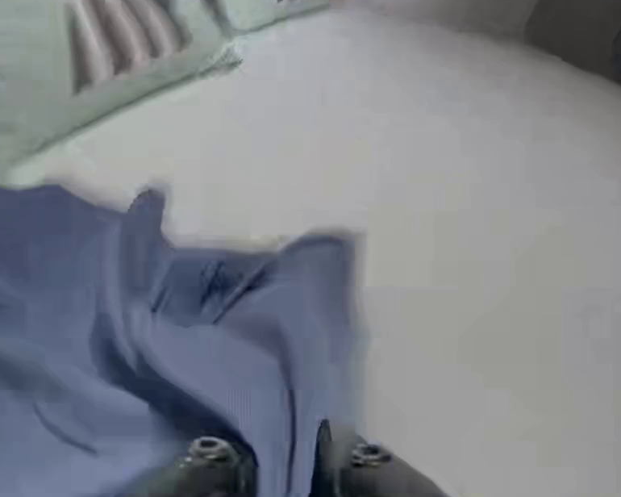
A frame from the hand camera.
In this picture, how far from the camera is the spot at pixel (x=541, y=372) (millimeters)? 290 millimeters from the camera.
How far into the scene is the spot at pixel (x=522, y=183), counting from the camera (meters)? Looks like 0.498 meters.
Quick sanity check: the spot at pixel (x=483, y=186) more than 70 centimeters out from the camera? No.
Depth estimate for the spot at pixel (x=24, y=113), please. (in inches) The camera is 14.4 inches from the spot at pixel (x=24, y=113).
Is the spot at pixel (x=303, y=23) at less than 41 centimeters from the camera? No.
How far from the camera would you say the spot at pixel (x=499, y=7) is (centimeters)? Depth: 228.1 centimeters.
